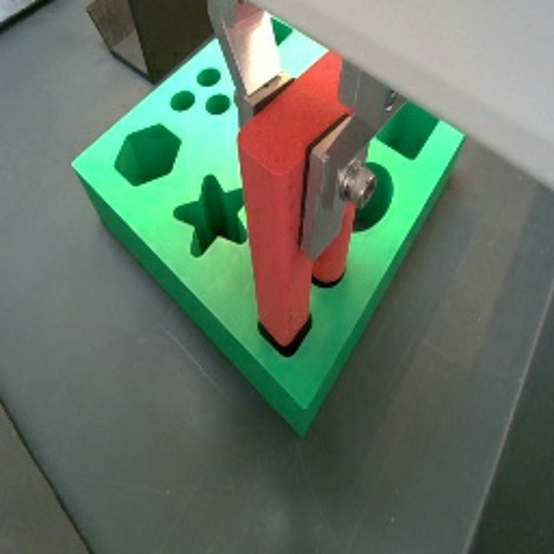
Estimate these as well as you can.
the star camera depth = 27 cm
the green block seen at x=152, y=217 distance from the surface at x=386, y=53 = 20 cm
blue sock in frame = nope
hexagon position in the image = x=148, y=152
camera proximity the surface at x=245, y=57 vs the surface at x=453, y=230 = the surface at x=245, y=57
